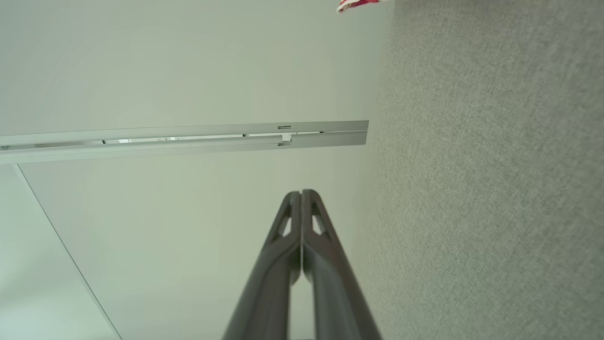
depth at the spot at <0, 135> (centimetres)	70.9
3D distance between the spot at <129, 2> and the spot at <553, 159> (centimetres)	76.0
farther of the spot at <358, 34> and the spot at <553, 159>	spot at <358, 34>
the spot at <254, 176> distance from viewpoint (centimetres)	83.3
